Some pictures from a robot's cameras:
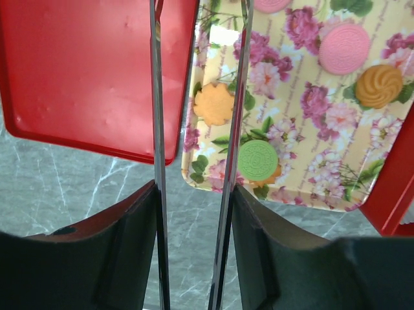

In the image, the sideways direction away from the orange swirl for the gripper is left.
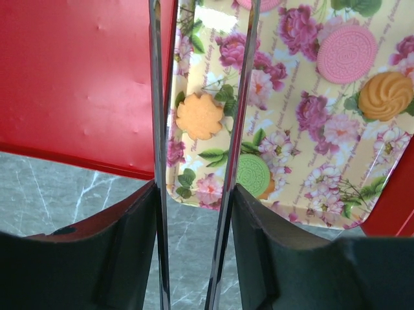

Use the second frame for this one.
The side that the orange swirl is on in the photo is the right.
